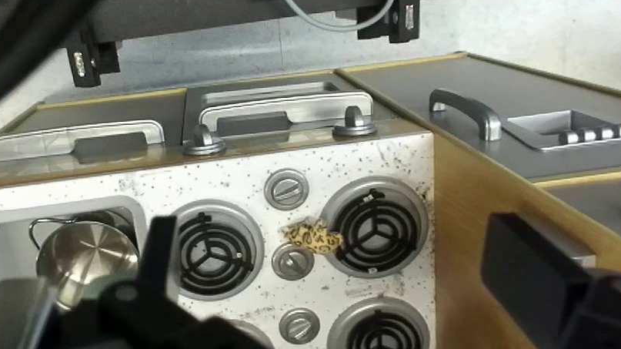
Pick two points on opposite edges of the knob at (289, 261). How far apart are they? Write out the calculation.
Real size: about 5.2 cm
Edge pixels: (272, 256), (312, 269)
Size in the image = sqrt((312 - 272)^2 + (269 - 256)^2) = 42 px
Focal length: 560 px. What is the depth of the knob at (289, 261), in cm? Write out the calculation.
Distance from the camera = focal length * real size / size in the image = 560 * 5.2 / 42 = 69.3 cm
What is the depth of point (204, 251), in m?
0.69
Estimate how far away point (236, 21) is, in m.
0.51
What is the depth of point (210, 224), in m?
0.68
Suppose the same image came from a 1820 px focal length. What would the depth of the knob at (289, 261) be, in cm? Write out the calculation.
Distance from the camera = focal length * real size / size in the image = 1820 * 5.2 / 42 = 225.3 cm
